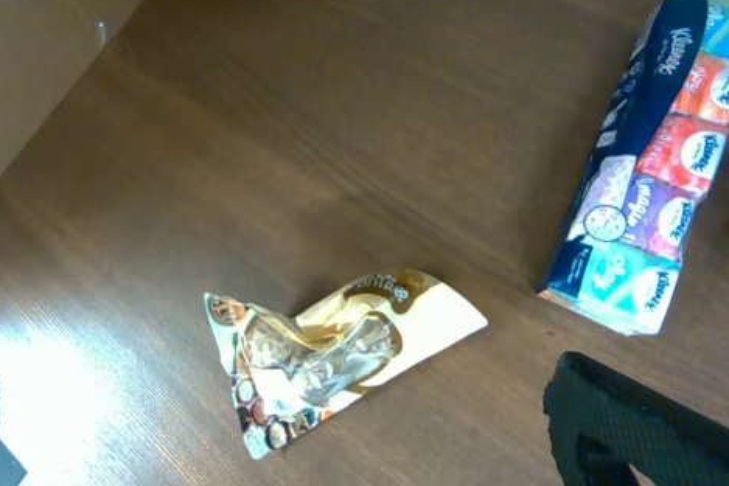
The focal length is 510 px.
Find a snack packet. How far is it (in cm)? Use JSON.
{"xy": [305, 362], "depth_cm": 39.2}
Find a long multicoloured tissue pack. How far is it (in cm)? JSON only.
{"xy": [613, 274], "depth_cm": 35.0}
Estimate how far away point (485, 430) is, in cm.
39.0
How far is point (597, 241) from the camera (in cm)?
35.7
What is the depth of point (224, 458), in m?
0.43
